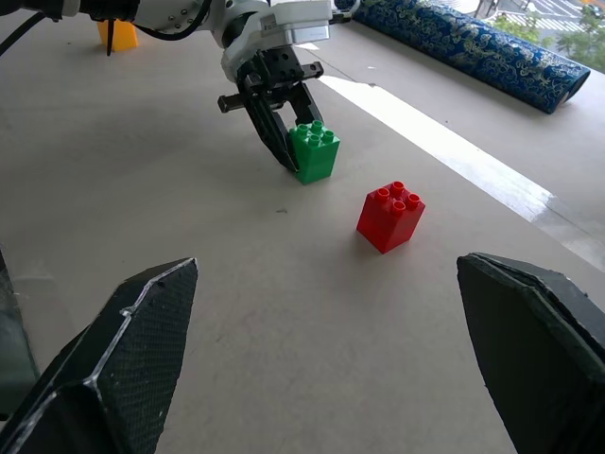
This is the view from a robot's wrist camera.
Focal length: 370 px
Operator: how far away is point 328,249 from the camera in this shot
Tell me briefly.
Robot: Depth: 274 mm.
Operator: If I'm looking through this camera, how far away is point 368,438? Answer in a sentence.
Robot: It's 189 mm away.
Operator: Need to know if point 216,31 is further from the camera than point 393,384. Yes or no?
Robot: yes
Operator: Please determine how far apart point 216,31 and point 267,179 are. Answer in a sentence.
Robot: They're about 155 mm apart.
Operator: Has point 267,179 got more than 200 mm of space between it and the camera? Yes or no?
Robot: yes
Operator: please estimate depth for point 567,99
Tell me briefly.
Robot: Maybe 510 mm.
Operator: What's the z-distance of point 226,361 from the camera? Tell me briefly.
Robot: About 210 mm.
